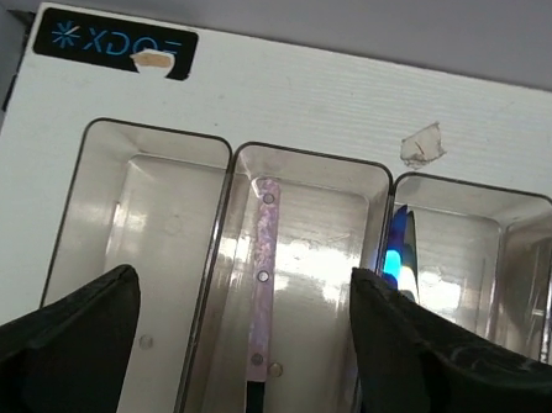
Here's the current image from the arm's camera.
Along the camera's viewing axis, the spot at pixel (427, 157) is 29.7 cm out.
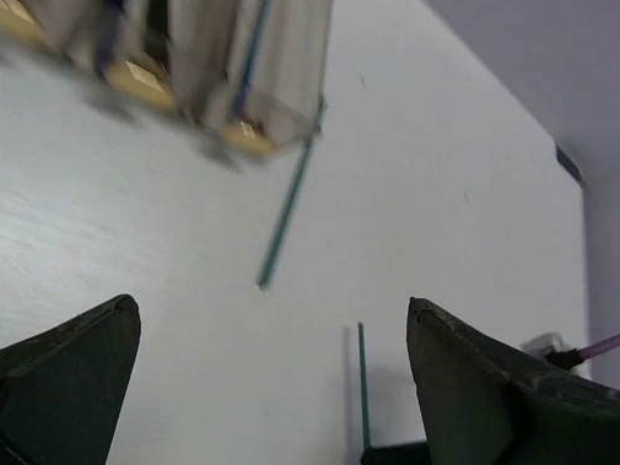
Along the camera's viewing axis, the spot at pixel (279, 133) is 33.6 cm out.
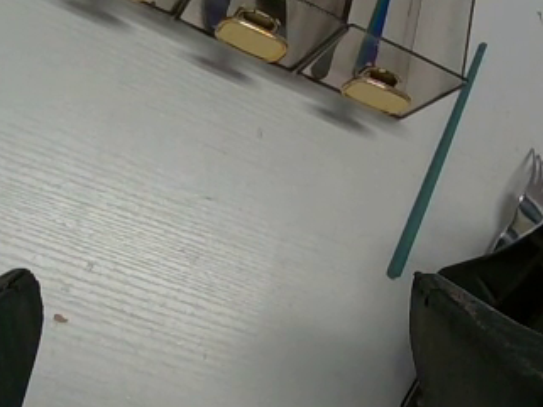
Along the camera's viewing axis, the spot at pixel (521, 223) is 45.0 cm out.
